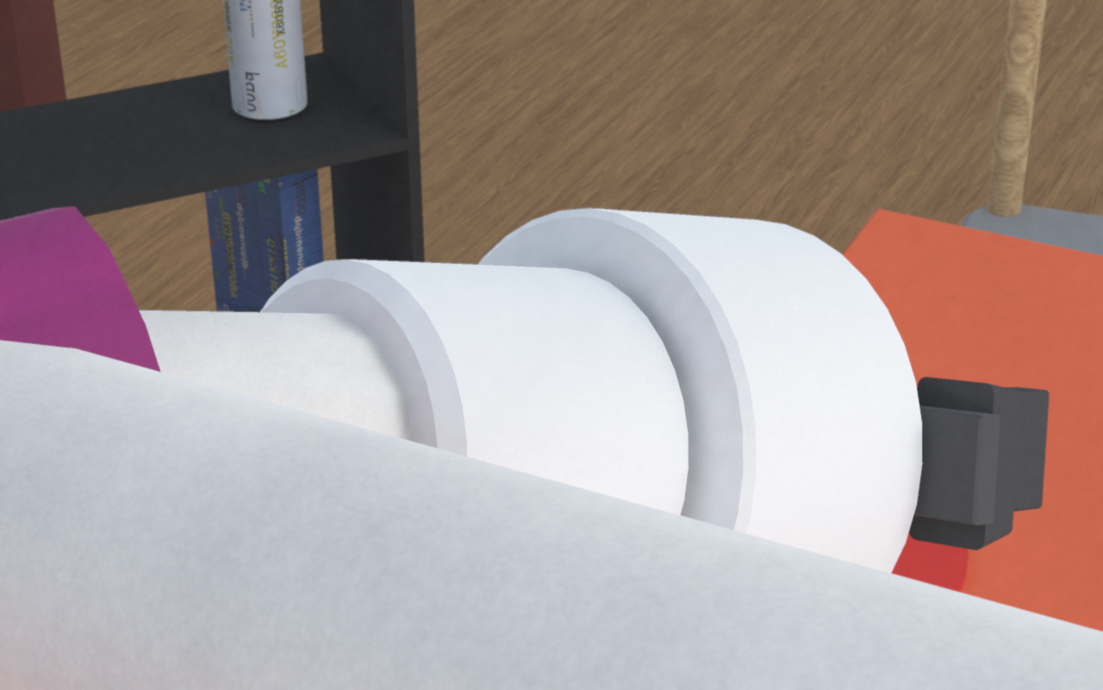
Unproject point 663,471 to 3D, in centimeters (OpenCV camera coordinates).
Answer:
(1.7, 2.0, 32.7)

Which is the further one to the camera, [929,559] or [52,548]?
[929,559]

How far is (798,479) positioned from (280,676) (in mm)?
154

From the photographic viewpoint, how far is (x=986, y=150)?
9.488 feet

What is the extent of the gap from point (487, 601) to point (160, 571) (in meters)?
0.039

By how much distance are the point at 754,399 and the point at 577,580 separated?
0.148 metres

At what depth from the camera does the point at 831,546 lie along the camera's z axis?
34.4cm

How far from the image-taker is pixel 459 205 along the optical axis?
108.53 inches

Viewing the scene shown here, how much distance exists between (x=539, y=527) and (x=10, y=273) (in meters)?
0.096

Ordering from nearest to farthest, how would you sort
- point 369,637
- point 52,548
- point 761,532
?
point 369,637, point 52,548, point 761,532

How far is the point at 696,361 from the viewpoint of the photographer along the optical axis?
33.3 centimetres

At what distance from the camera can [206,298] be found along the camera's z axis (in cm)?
254.8

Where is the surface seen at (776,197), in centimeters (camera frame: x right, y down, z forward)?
(29.8, -19.4, 277.2)

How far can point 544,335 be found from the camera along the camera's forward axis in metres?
0.318

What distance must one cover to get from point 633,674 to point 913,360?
24.27 inches

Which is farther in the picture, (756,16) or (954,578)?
(756,16)

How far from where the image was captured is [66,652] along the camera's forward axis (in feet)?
0.703

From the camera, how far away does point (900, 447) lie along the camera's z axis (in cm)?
35.2

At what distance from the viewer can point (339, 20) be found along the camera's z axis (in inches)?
60.38

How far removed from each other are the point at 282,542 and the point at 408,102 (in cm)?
125.9

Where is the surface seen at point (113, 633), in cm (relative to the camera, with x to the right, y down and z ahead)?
(-4.4, 2.9, 20.9)

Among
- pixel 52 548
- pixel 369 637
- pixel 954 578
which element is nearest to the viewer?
pixel 369 637
